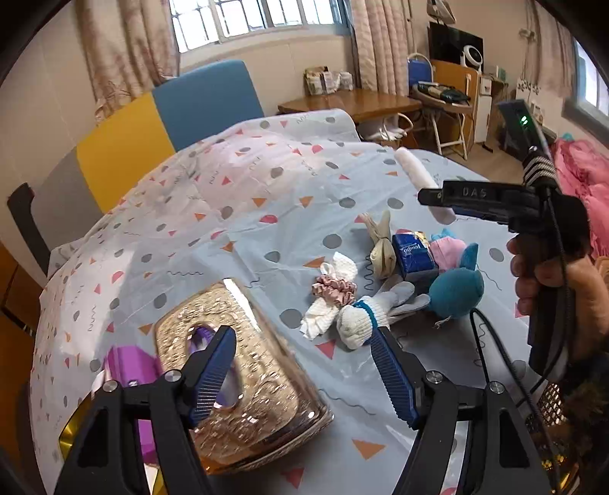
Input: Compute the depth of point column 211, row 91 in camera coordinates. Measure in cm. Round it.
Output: 65 centimeters
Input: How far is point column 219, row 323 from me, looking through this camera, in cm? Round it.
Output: 20 centimeters
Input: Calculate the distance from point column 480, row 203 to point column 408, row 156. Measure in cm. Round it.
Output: 13 centimeters
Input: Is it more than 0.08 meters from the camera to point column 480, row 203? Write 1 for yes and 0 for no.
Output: 1
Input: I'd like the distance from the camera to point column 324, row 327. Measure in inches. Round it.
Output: 11 inches
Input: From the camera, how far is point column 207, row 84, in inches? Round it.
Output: 25 inches
